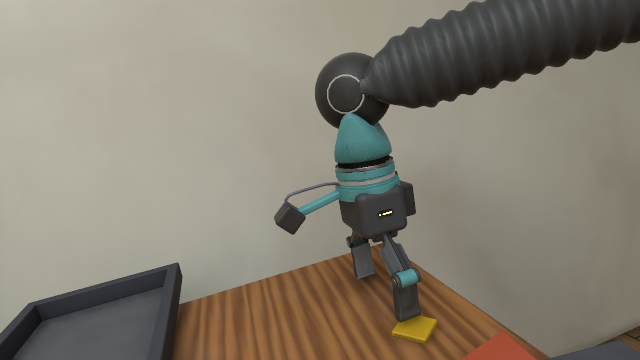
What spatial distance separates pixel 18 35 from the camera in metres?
0.629

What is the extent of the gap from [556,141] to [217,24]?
0.924 meters

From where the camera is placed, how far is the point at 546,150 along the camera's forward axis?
101.3 cm

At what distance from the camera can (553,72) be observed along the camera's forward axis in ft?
3.205

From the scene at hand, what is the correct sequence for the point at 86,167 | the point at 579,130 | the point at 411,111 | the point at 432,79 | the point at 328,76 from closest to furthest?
the point at 432,79 < the point at 328,76 < the point at 86,167 < the point at 411,111 < the point at 579,130

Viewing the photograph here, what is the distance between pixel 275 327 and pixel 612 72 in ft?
3.838

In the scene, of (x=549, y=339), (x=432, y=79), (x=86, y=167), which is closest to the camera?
(x=432, y=79)

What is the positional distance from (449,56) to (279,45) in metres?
0.513

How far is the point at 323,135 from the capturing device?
81.8 centimetres

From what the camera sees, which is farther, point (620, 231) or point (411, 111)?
point (620, 231)

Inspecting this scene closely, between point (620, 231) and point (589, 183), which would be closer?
point (589, 183)

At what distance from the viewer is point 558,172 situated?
103.9cm

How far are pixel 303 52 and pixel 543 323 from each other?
1.058 m

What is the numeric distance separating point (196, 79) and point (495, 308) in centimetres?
98.7

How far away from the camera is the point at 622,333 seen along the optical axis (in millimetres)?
1238

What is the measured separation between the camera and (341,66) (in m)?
0.349

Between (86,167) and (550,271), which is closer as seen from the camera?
(86,167)

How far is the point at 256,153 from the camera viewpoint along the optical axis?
2.560 feet

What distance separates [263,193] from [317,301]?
38.6 cm

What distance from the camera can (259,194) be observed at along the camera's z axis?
31.35 inches

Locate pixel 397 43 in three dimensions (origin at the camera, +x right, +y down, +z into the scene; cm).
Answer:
(7.0, -12.3, 33.3)

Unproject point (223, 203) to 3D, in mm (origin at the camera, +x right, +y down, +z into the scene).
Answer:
(-203, 49, 777)

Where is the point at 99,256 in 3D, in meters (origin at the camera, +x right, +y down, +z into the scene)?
(-0.431, 0.150, 0.722)
